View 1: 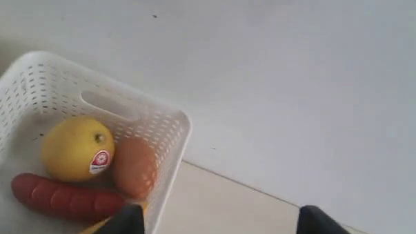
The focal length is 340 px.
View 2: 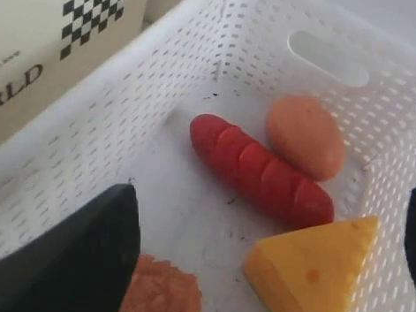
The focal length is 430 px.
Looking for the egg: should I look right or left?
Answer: Right
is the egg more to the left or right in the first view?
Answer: Left
